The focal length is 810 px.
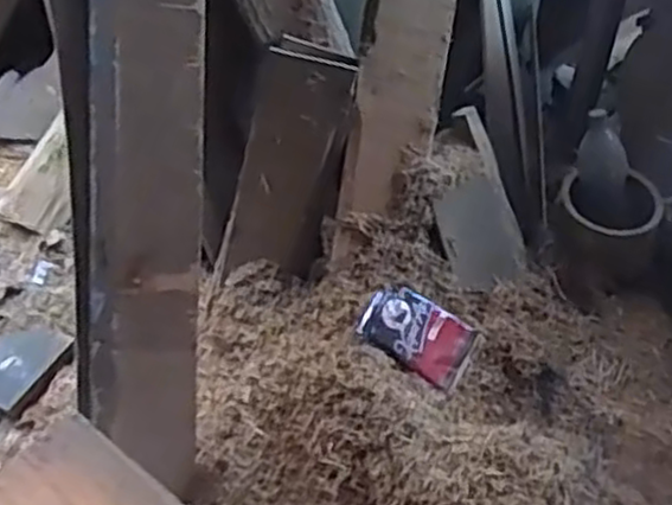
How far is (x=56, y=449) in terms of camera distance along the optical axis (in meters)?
0.748

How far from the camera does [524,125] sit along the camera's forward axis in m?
1.399

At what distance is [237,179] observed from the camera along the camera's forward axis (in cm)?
119.4

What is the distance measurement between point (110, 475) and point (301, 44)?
0.633 meters

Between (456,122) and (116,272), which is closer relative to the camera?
(116,272)

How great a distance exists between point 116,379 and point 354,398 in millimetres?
288

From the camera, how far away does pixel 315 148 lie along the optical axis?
1158 millimetres

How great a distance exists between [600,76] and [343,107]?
0.630 m

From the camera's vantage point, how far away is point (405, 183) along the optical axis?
3.824ft

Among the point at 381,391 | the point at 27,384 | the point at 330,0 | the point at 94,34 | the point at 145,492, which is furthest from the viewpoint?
the point at 27,384

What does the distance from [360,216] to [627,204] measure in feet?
1.485

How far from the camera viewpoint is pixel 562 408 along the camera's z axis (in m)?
1.158

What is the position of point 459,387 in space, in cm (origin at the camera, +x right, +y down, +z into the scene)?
(17.3, 18.4, 113.6)

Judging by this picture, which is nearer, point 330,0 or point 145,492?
point 145,492

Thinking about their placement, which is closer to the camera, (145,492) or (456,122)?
(145,492)

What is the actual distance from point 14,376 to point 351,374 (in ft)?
1.882

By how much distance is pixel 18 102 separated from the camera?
165.8 centimetres

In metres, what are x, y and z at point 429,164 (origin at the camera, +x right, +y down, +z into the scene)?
(0.136, -0.128, 1.165)

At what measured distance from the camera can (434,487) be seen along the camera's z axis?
103.3 cm

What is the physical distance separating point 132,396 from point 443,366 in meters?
0.394

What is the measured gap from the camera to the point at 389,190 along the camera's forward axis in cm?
117.3

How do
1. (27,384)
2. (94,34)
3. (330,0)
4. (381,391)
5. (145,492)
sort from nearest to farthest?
(145,492)
(94,34)
(381,391)
(330,0)
(27,384)

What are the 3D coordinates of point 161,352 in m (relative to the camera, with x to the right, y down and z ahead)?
(-0.209, 0.120, 1.090)
